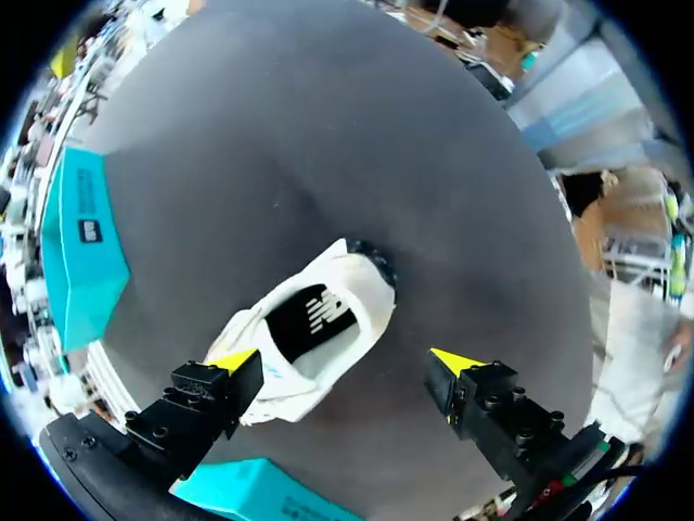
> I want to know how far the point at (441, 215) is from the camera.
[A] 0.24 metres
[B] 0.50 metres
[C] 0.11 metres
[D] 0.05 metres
A
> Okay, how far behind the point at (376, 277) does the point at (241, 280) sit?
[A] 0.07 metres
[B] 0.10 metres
B
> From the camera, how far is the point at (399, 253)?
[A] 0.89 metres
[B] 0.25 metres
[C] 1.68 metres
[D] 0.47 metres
B
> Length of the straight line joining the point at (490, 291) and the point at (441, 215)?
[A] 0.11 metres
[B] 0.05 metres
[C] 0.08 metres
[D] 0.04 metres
A
